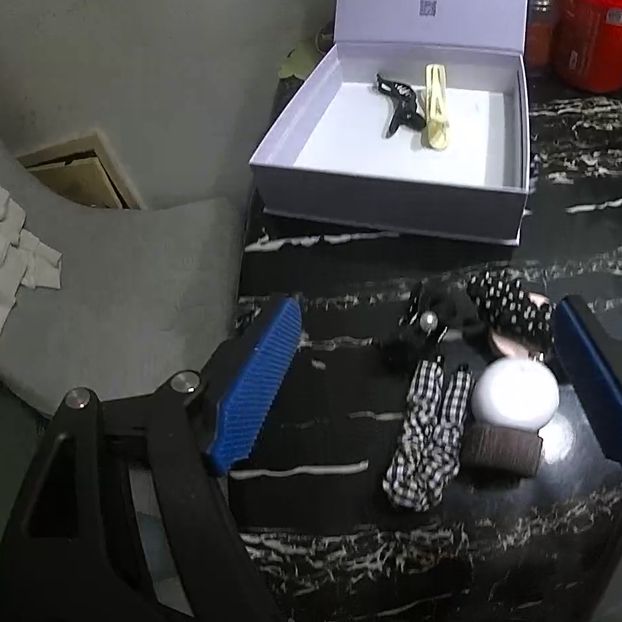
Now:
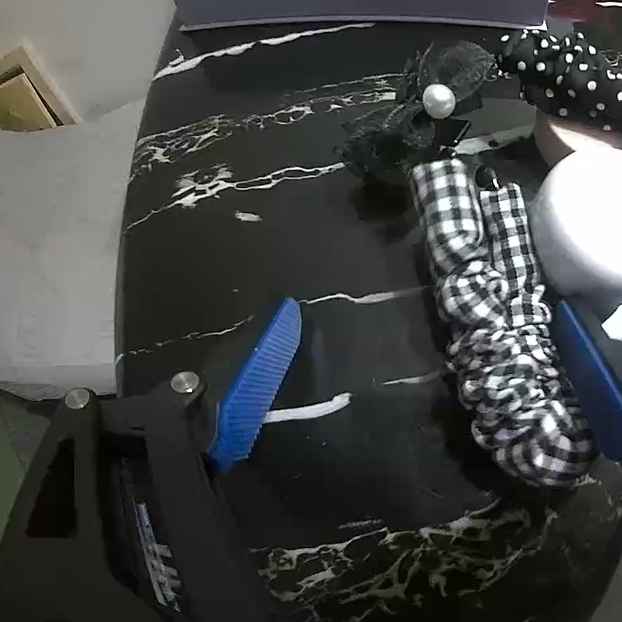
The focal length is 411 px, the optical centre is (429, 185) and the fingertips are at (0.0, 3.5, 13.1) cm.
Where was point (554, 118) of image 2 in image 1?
[495, 331]
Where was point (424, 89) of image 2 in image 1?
[421, 314]
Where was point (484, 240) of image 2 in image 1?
[436, 400]
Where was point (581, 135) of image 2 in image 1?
[510, 342]
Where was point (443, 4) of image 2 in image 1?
[446, 227]
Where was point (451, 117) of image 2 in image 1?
[435, 329]
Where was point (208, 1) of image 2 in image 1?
[286, 200]
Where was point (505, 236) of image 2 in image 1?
[451, 399]
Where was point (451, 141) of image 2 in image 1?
[436, 340]
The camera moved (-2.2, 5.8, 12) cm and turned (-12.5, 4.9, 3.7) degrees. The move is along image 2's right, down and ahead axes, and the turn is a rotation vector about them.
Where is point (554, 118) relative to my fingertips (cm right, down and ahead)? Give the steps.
Same point in image 1: (495, 331)
Lens distortion: too large to triangulate
Depth by eye ~ 14.6 cm
Right of the camera ~ 4.6 cm
Down from the camera ~ -2.5 cm
From the fingertips = (right, down, depth) - fingertips = (4.6, -2.5, 14.6) - (0.0, 3.5, 13.1) = (4.6, -6.0, 1.5) cm
If I closed now, would that point be between the fingertips? no
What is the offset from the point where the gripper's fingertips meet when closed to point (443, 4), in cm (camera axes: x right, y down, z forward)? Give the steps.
Same point in image 1: (446, 227)
Lens distortion: too large to triangulate
Depth by eye ~ 20.4 cm
Right of the camera ~ 0.7 cm
Down from the camera ~ -9.6 cm
From the fingertips = (right, down, depth) - fingertips = (0.7, -9.6, 20.4) - (0.0, 3.5, 13.1) = (0.7, -13.1, 7.3) cm
If I closed now, would that point be between the fingertips? no
